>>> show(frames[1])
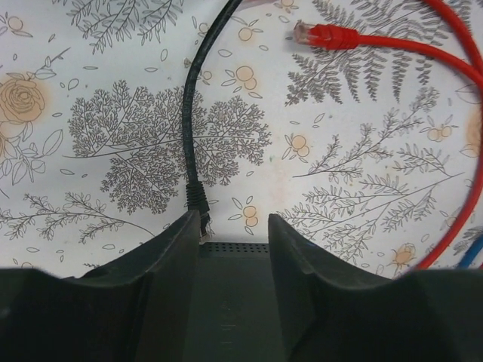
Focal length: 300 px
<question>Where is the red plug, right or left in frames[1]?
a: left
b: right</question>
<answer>b</answer>
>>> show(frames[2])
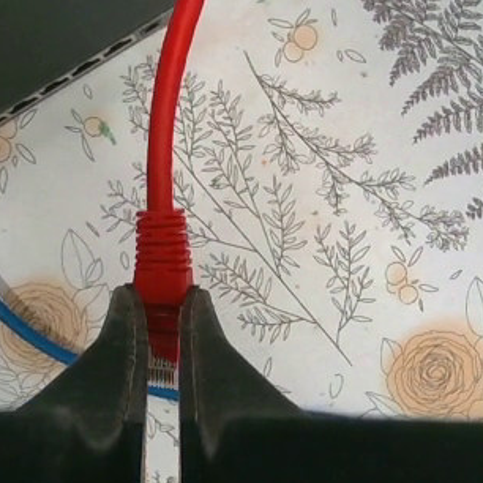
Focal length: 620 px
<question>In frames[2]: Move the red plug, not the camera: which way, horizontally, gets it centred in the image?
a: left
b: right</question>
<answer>b</answer>
